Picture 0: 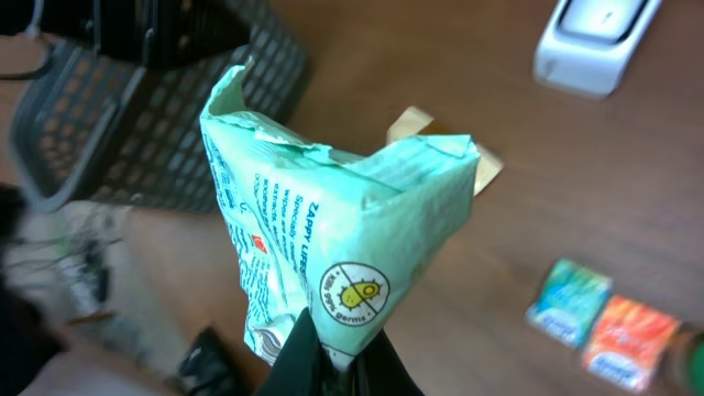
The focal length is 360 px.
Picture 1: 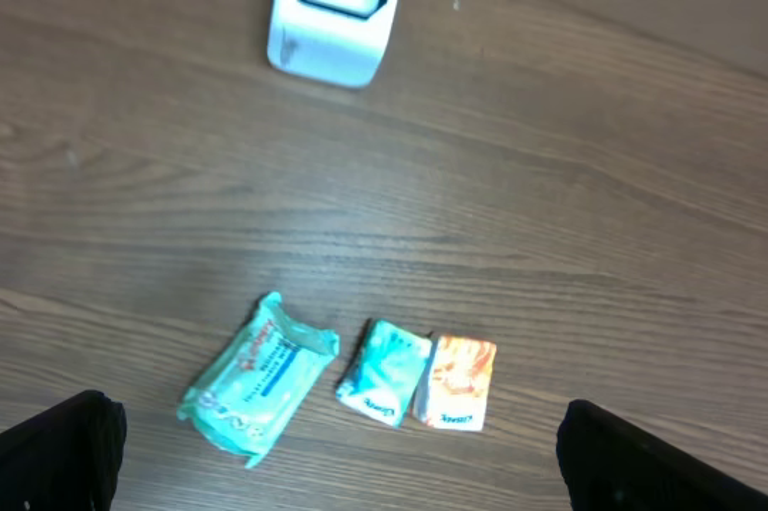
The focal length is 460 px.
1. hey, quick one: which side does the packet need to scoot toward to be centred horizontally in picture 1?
Right
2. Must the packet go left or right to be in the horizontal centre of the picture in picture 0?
Left
